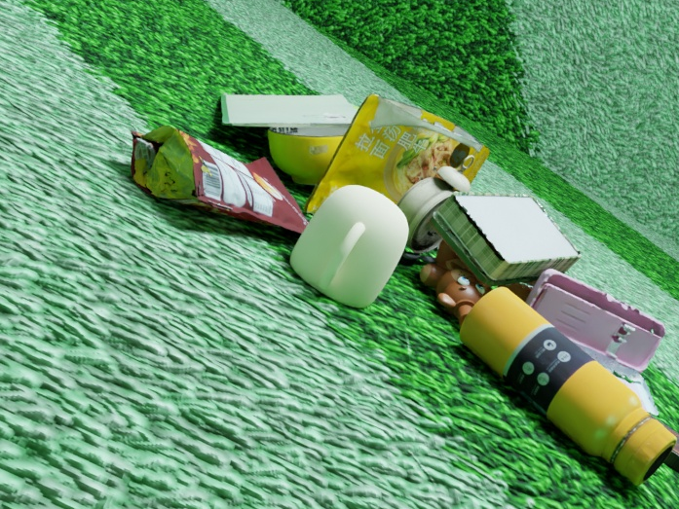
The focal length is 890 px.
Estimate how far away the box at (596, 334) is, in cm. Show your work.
Edge pixels: (527, 297), (657, 414)
Actual size ≈ 21.4 cm
Size in the image = √((657 − 527)² + (414 − 297)²) = 175 px
Distance from the camera = focal length × actual size / size in the image = 890 × 21.4 / 175 = 108.8 cm
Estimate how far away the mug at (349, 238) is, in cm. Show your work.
Edge pixels: (384, 194), (321, 292)
Actual size ≈ 11.3 cm
Size in the image = √((384 − 321)² + (292 − 194)²) = 117 px
Distance from the camera = focal length × actual size / size in the image = 890 × 11.3 / 117 = 86.0 cm
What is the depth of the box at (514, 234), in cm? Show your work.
Edge pixels: (431, 216), (579, 255)
Actual size ≈ 18.6 cm
Size in the image = √((579 − 431)² + (255 − 216)²) = 153 px
Distance from the camera = focal length × actual size / size in the image = 890 × 18.6 / 153 = 108.2 cm
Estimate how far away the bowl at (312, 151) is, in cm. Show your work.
Edge pixels: (267, 131), (346, 131)
Actual size ≈ 9.9 cm
Size in the image = 346 − 267 = 79 px
Distance from the camera = focal length × actual size / size in the image = 890 × 9.9 / 79 = 111.5 cm
